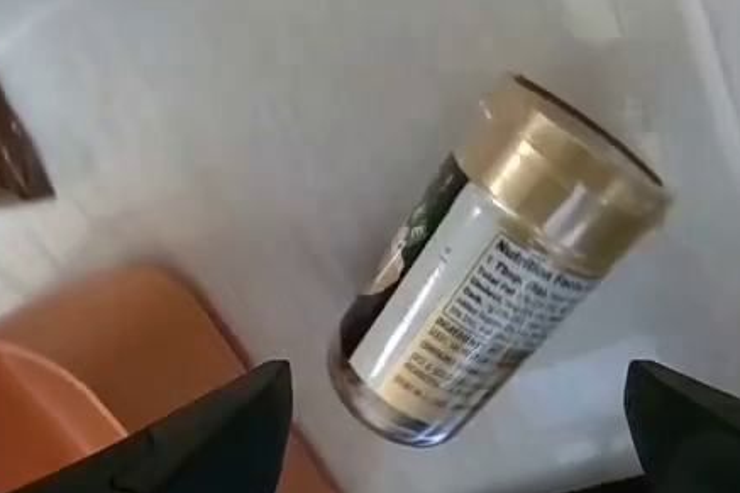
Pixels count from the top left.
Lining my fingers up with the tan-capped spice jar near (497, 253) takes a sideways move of 1.1 centimetres to the right.
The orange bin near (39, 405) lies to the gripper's left.
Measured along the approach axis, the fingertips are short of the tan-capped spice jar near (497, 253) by 4.0 centimetres.
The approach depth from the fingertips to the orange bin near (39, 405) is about 13.6 centimetres.
